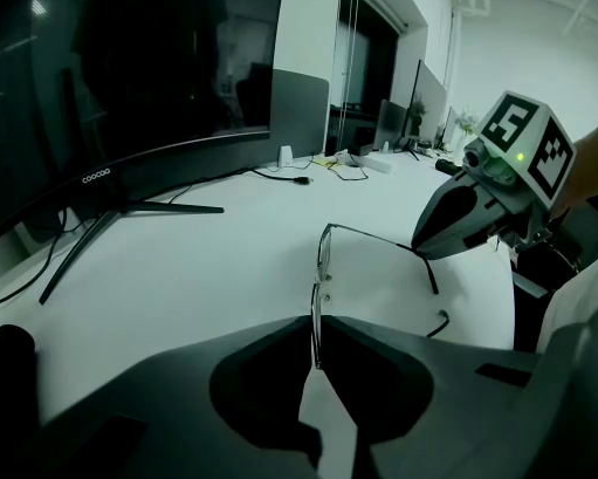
What's the distance to the point at [325, 237] from the camera position (mm)?
Answer: 255 mm or so.
how far is the point at [471, 220] from the point at [355, 131] in real life
Report lengths in mm.
Answer: About 1312 mm.
Is the point at [186, 265] at less than 500 mm from the camera? Answer yes or no.
Answer: yes
am i right that the point at [355, 131] is further from camera than the point at [301, 221]
Answer yes or no.
Answer: yes
How far away does the point at [293, 138] sit from the point where this was shot (mm)?
Answer: Depth: 469 mm.
